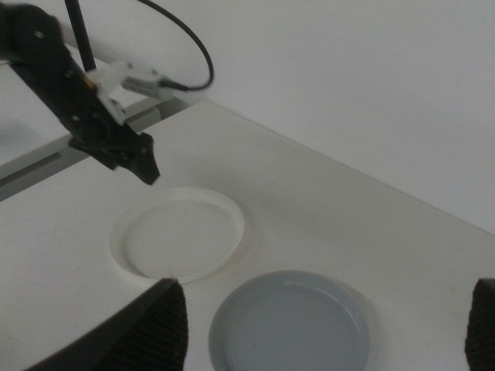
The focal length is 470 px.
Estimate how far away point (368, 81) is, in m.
0.70
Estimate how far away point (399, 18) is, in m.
0.62
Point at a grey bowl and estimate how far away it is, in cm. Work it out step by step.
Position in the image: (290, 330)
Edge pixels: (212, 321), (365, 321)
Size in pixels = 365 − 212 = 153 px
Physical size ≈ 18.1 cm
Distance = focal length × physical size ÷ size in pixels = 470 × 18.1 ÷ 153 = 55.6 cm
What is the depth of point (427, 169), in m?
0.71
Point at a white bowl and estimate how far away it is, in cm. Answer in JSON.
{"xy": [177, 236], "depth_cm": 67.5}
